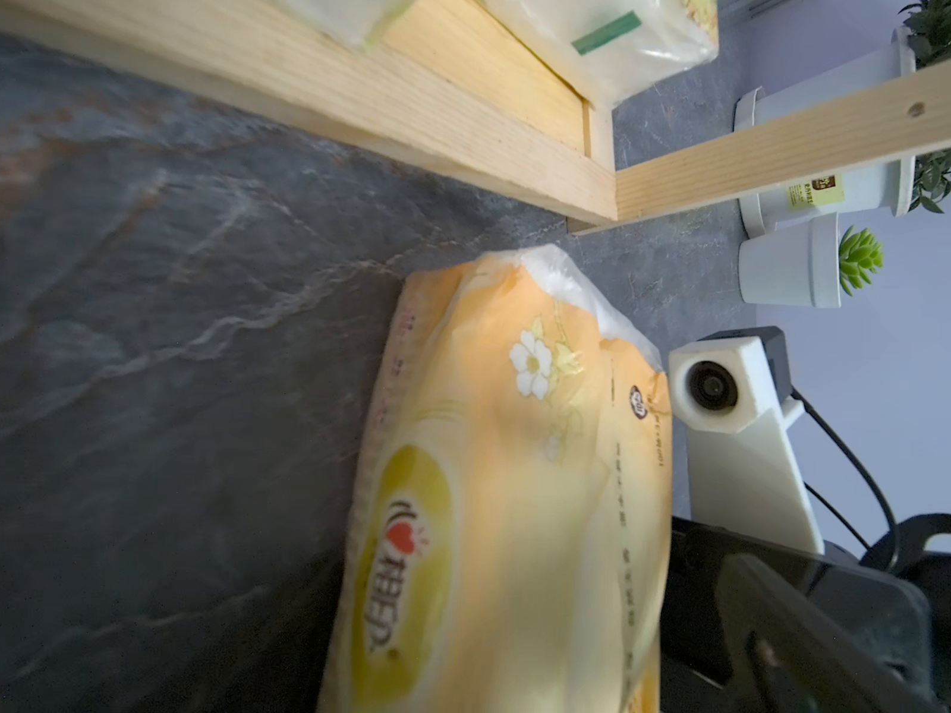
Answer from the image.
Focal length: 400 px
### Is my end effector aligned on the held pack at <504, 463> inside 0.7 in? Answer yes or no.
No

